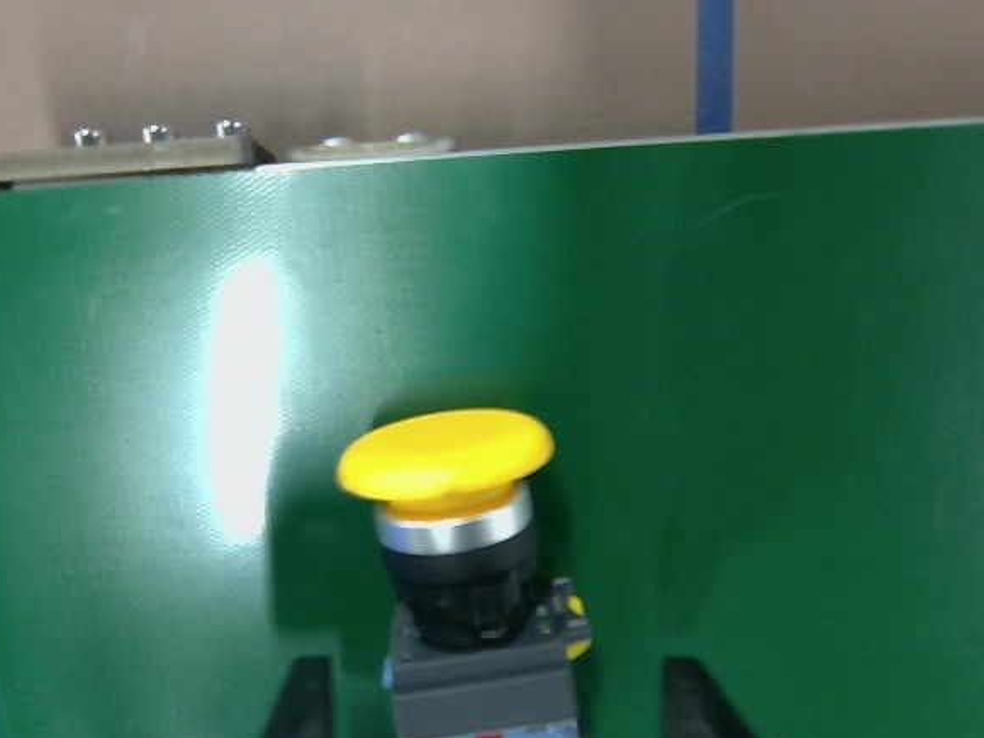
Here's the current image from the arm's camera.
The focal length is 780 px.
For this image, determine the depth of the yellow button @ [453, 462]. (Unit: mm) Digits only.
145
